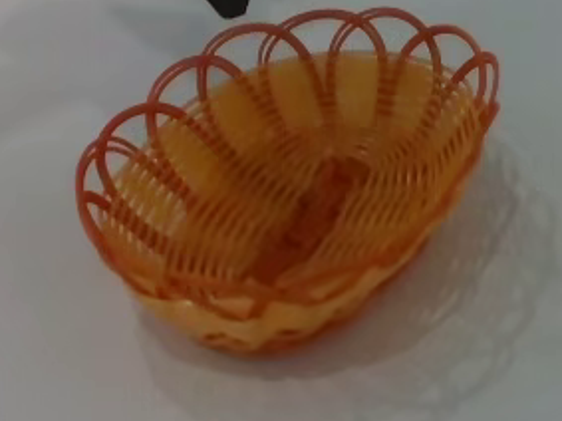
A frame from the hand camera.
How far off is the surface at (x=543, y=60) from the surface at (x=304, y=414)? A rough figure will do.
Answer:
23 cm or so.
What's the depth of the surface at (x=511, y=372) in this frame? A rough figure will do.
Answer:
Depth: 35 cm.
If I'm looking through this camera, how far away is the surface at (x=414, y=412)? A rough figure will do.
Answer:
It's about 34 cm away.
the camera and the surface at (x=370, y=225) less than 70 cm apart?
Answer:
Yes.
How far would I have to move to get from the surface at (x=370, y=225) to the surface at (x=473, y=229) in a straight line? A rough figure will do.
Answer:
About 4 cm, straight-line.
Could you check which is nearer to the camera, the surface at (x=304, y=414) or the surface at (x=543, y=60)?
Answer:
That's the surface at (x=304, y=414).
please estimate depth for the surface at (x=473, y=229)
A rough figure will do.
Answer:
41 cm or so.
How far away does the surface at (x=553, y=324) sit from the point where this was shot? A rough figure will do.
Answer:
It's 37 cm away.
